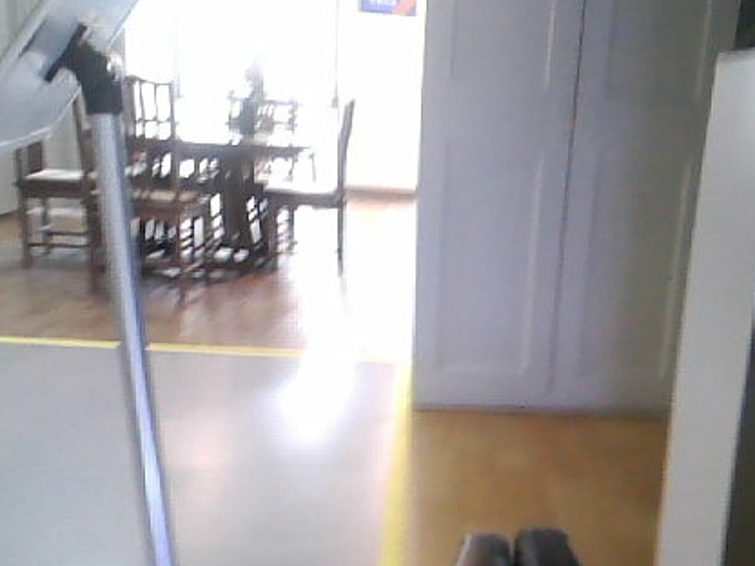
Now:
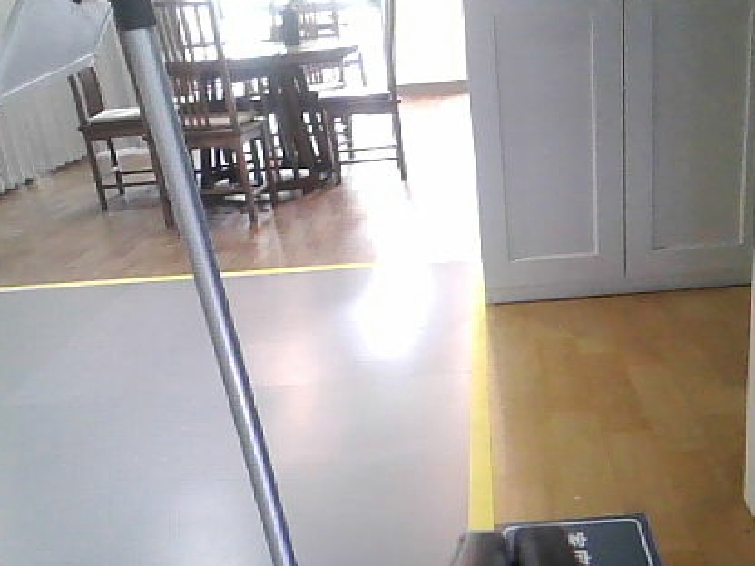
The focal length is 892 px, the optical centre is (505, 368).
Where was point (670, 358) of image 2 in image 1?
[586, 480]
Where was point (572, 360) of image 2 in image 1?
[490, 471]
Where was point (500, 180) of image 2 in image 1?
[438, 289]
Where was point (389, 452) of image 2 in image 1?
[295, 547]
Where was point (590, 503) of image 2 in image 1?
out of view
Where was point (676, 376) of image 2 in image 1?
[590, 498]
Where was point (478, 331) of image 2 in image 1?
[399, 432]
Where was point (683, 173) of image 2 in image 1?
[613, 304]
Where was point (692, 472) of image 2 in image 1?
out of view
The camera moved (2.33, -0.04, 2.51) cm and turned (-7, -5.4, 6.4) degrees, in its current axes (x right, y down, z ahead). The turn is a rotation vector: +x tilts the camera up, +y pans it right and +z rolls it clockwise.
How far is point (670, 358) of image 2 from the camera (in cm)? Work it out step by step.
Same point in image 1: (586, 480)
Lens distortion: small
With the camera's turn undone = (586, 480) rotated by (7, 5.4, -6.4) degrees = (677, 357)
Parallax in x = 677 - 670 = 7 px, too small to triangulate
Depth ≈ 232.5 cm
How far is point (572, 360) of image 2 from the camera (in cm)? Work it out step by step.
Same point in image 1: (490, 471)
Lens distortion: small
With the camera's turn undone = (490, 471) rotated by (7, 5.4, -6.4) degrees = (579, 358)
Parallax in x = 579 - 572 = 7 px, too small to triangulate
Depth ≈ 235.0 cm
